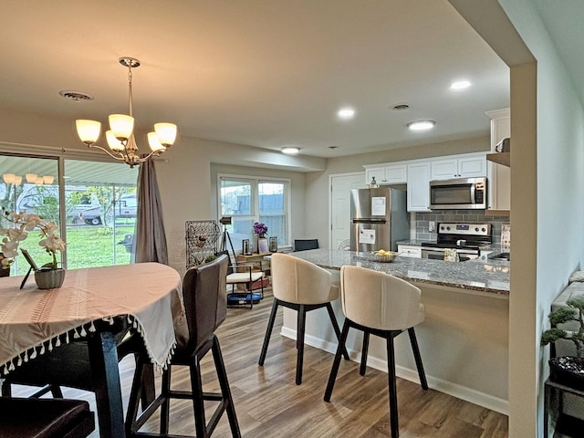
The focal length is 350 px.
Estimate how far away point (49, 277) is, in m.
1.68
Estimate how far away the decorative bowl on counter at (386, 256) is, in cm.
302.8
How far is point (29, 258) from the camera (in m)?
1.66
